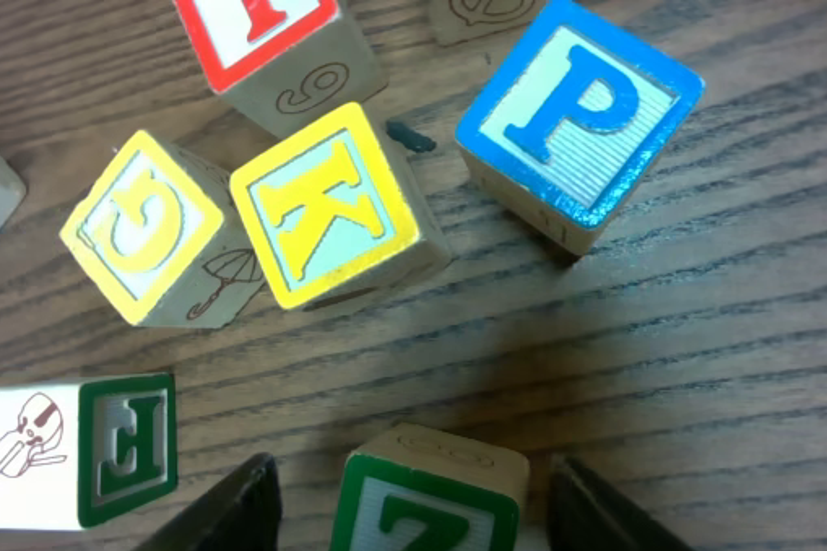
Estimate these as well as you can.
From the fingertips, the distance to the whitish block at (67, 441) comes to 0.070 m.
